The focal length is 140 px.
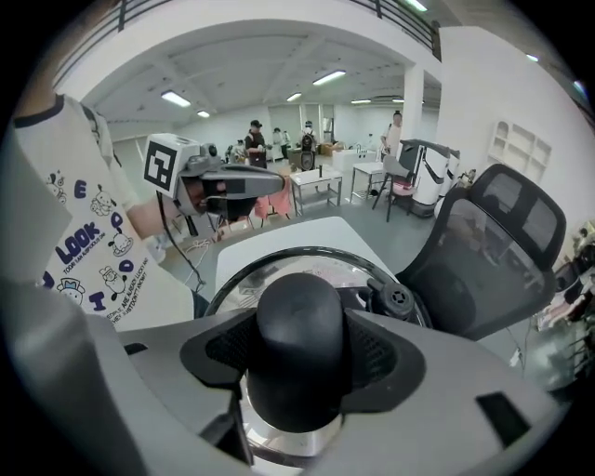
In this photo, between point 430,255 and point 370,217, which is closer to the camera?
point 430,255

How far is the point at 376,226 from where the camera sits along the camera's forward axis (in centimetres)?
193.7

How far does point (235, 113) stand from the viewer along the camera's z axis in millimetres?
3951

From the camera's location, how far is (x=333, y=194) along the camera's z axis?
2.406 meters

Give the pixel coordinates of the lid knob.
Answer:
(299, 317)

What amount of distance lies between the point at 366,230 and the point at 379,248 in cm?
36.7

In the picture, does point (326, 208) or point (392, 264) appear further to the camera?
point (326, 208)

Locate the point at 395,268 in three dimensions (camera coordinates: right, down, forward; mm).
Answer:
(1086, 334, 1426)

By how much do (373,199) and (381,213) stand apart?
479 mm

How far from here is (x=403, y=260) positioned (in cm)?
147.4

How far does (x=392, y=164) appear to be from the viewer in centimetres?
177.1

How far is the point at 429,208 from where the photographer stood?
1.843 metres

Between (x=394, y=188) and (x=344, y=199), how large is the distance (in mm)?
1022

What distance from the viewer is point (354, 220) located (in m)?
2.074

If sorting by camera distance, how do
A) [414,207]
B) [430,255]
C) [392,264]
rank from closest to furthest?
1. [430,255]
2. [392,264]
3. [414,207]

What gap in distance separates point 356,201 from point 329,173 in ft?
2.453

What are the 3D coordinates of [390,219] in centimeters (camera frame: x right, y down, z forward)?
(141.2, -30.8, 201.0)

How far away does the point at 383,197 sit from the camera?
8.225 feet
